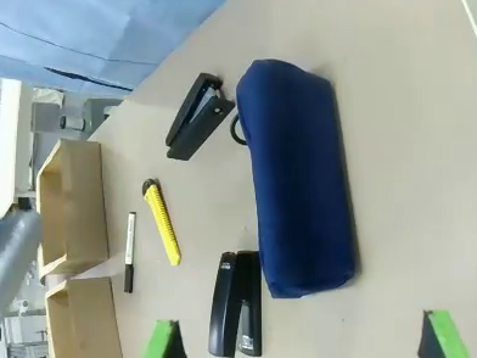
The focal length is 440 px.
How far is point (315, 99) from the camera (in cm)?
38.8
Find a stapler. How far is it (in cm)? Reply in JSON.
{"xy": [206, 107], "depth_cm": 51.5}
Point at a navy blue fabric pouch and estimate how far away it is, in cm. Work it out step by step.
Position in the image: (286, 105)
Edges: (280, 61), (315, 291)
Size in pixels = √((315 − 280)² + (291 − 61)²) = 233 px
Real size ≈ 20.2 cm
Depth = focal length × real size ÷ size in pixels = 440 × 20.2 ÷ 233 = 38.1 cm
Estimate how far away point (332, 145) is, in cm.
38.9
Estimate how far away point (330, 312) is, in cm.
40.5
